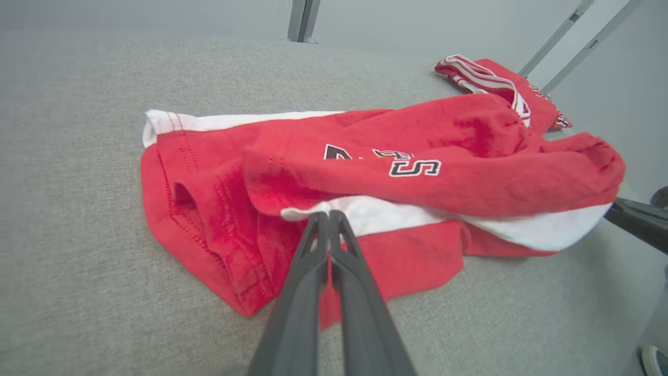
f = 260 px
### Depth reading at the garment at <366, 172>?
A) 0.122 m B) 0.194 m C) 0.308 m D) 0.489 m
A)

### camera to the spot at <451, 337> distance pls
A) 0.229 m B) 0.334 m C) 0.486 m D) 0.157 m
D)

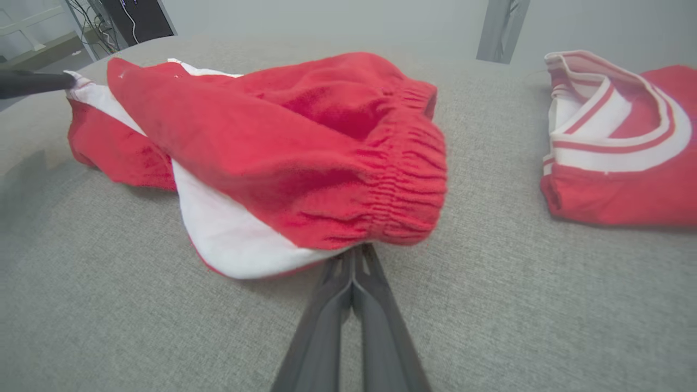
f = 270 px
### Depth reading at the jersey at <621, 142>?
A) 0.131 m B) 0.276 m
A)

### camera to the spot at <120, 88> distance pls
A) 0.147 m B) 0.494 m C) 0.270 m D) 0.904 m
A)

